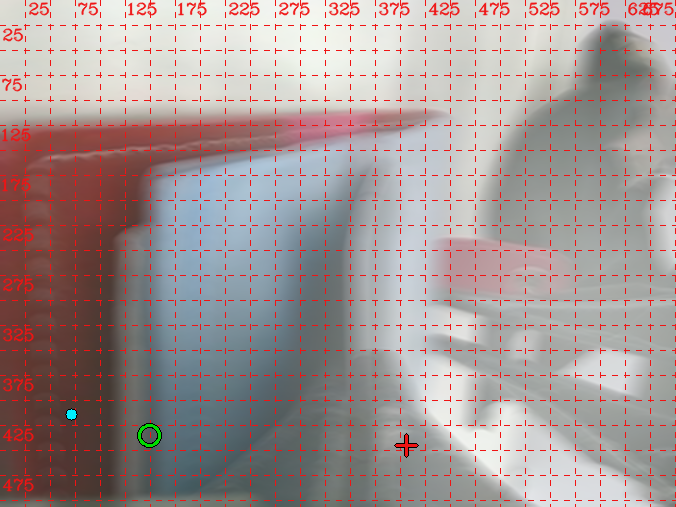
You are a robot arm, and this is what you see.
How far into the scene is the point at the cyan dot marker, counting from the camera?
Relative to the camera, the point at the cyan dot marker sits at a depth of 3.3 in.

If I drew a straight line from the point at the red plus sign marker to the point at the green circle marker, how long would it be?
In the real scene, the point at the red plus sign marker and the point at the green circle marker are separated by 1.3 in, point to point.

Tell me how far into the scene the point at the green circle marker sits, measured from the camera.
The camera is separated from the point at the green circle marker by 3.6 in.

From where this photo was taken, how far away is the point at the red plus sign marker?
The estimated depth of the point at the red plus sign marker from the camera is 3.6 in.

